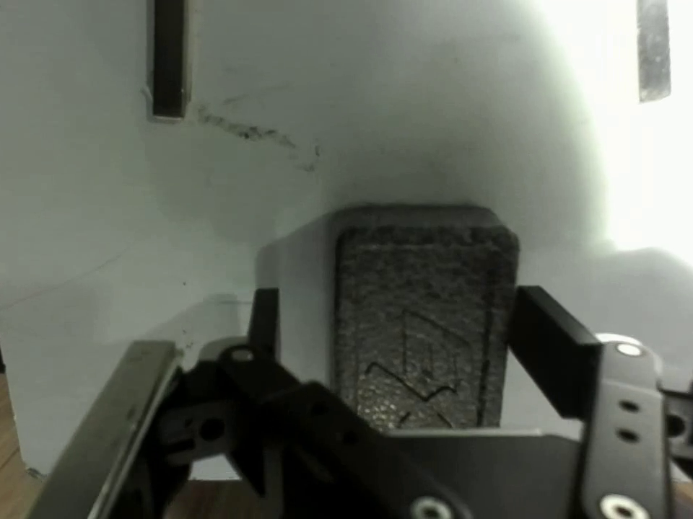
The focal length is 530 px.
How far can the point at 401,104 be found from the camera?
0.16 metres

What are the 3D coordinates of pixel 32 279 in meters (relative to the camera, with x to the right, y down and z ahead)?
(-0.107, 0.007, 0.172)

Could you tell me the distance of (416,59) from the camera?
0.519ft

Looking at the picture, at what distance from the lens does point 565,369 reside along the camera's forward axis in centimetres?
13.5

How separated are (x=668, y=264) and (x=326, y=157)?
11.3cm

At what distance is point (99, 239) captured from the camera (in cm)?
16.9

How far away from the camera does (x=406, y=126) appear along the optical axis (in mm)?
163

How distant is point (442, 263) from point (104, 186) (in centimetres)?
10.8

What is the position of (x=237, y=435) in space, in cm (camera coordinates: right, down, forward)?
(-2.5, 4.0, 11.8)

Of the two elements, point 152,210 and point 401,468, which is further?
point 152,210

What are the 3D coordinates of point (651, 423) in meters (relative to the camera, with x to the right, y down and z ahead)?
(0.051, 0.028, 0.094)

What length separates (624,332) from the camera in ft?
0.59

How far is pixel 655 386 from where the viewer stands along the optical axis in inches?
4.29

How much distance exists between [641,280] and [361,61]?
0.11m

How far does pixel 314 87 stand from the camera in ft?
0.52

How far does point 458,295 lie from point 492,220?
0.02m

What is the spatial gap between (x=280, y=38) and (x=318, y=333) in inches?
3.70

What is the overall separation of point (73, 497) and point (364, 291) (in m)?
0.08

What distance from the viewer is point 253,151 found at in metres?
0.16

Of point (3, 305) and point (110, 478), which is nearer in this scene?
point (110, 478)

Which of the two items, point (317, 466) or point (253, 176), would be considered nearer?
point (317, 466)
